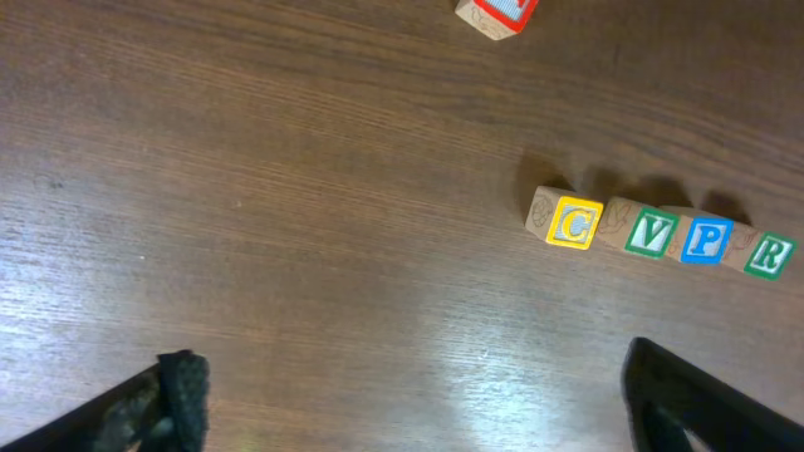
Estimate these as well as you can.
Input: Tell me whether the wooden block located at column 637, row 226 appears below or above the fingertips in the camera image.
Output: The wooden block located at column 637, row 226 appears above the fingertips in the camera image.
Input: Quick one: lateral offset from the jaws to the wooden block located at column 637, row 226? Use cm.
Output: About 14.5 cm right, I think.
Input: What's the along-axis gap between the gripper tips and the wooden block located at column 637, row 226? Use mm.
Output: The wooden block located at column 637, row 226 is 153 mm ahead.
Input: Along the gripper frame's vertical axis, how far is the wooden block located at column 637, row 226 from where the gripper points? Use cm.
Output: The gripper should go 3.7 cm down.
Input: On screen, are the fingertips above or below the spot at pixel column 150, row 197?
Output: The fingertips appear below the spot at pixel column 150, row 197 in the 2D image.
